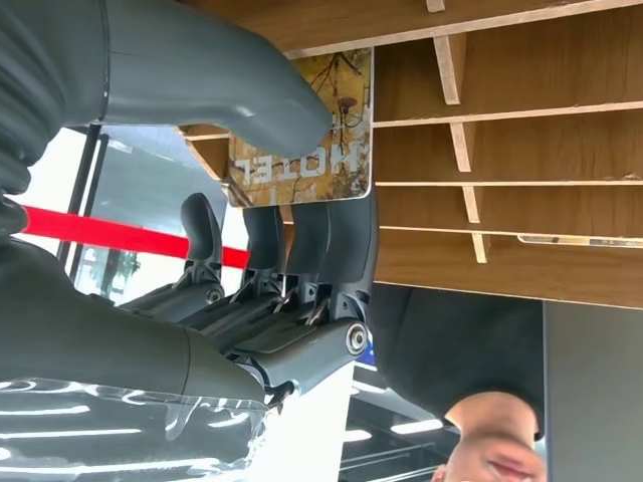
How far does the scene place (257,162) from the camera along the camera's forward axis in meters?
0.133

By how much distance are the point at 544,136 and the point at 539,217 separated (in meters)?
0.029

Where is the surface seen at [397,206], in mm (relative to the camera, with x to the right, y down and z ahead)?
(29, -13, 165)

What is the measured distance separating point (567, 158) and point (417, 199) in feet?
0.179

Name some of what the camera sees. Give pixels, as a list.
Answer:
- brown printed hotel card (341,149)
- wooden slotted organiser tray (602,132)

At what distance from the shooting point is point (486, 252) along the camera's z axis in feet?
0.554

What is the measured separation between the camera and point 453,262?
0.579ft

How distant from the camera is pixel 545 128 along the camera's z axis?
0.123 m

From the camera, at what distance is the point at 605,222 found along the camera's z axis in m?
0.132

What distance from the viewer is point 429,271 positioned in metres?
0.180

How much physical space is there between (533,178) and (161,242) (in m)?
0.739

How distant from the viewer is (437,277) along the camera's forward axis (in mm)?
178

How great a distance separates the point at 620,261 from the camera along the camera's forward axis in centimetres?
15.1

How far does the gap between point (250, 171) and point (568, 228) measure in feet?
0.333

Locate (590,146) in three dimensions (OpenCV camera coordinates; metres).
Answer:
(0.073, -0.026, 0.116)
